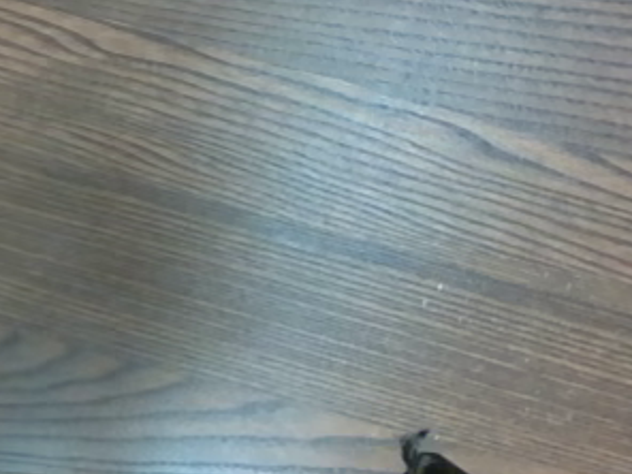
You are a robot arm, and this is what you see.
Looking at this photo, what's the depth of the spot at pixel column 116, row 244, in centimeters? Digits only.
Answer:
34.1
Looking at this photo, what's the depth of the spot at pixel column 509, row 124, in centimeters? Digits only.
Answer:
36.5
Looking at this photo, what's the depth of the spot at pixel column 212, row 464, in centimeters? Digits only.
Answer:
36.4
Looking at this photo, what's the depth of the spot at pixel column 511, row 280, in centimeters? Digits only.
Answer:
37.6
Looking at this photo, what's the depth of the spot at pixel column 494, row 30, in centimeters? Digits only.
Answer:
35.8
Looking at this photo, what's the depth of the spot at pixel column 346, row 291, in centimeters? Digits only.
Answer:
36.3
